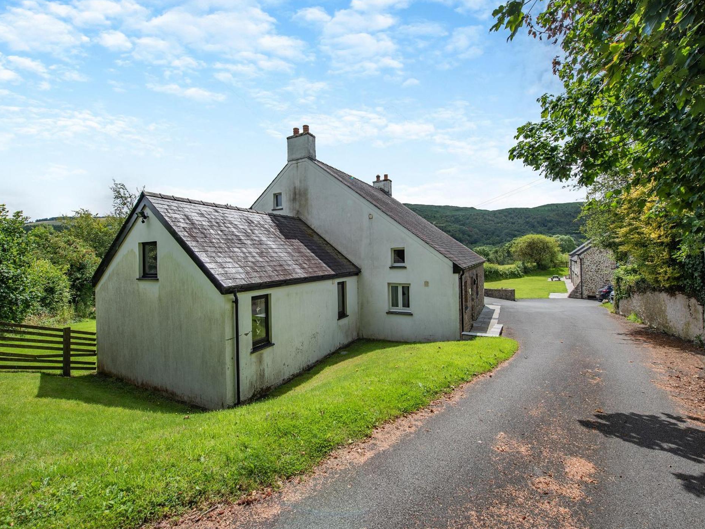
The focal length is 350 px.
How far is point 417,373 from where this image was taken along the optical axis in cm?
893

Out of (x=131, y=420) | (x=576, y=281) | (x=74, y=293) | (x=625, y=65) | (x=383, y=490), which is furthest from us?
(x=576, y=281)

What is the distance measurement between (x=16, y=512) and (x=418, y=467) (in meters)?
4.87

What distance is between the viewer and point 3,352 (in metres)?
10.7

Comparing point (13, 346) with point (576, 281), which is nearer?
point (13, 346)

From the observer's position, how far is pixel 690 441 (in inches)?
241

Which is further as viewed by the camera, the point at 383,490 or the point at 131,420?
the point at 131,420

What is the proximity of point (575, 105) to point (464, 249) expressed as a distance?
15.0 meters

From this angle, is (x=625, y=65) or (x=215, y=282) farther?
(x=215, y=282)

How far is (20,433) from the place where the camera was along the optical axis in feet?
21.3

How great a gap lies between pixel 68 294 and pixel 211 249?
2280 cm

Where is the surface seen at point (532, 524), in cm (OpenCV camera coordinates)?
(206, 297, 409)

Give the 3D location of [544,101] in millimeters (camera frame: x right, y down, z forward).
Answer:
(4869, -4144, 8854)

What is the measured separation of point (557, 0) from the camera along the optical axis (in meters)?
7.17

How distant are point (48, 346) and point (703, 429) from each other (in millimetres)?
21177

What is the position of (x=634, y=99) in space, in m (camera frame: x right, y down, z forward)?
(4.95, -2.91, 6.18)

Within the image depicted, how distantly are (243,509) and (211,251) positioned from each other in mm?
7157

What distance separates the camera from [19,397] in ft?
28.6

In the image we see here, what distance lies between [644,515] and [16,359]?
50.0ft

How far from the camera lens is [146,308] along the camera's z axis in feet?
34.9

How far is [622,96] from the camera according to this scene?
23.7 ft

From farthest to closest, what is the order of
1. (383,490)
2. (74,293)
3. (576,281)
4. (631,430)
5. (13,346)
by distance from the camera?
(576,281)
(74,293)
(13,346)
(631,430)
(383,490)

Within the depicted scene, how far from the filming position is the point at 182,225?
10185mm
